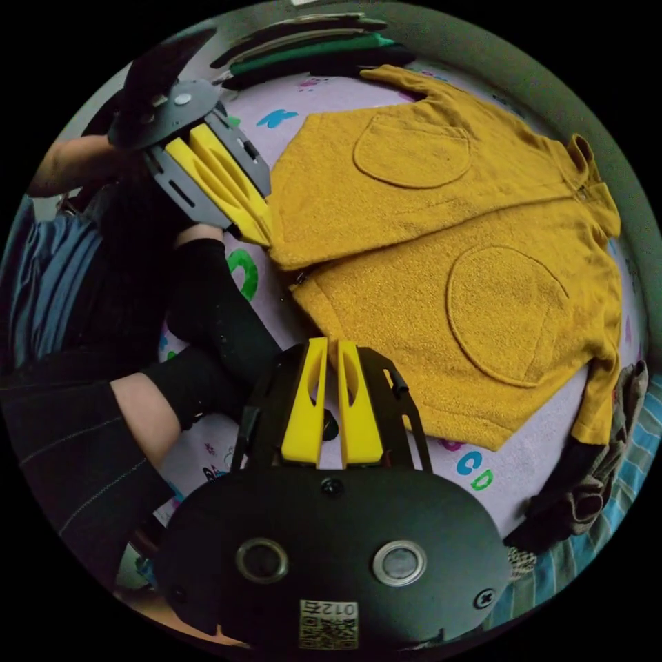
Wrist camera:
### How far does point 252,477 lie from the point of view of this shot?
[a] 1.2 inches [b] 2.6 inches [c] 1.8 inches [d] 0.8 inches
[c] 1.8 inches

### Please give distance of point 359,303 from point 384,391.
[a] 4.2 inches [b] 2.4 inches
[a] 4.2 inches

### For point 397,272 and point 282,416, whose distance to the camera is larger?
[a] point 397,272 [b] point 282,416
[a] point 397,272

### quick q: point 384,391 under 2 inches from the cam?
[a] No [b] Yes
[a] No

